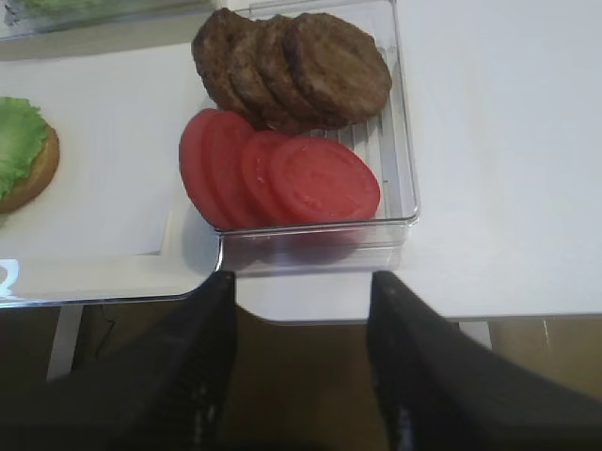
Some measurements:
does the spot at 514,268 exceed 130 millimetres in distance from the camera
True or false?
True
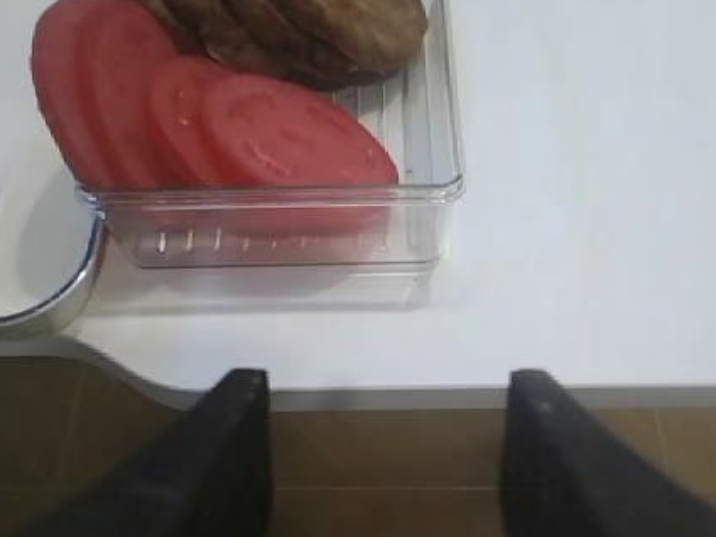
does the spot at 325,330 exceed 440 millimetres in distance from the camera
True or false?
False
